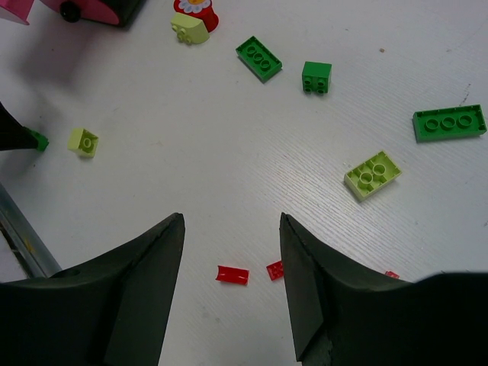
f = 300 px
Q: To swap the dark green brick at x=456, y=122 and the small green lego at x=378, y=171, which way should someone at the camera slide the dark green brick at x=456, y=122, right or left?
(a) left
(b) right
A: (a) left
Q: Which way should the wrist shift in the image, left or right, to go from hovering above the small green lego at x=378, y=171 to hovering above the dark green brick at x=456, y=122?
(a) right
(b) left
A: (a) right
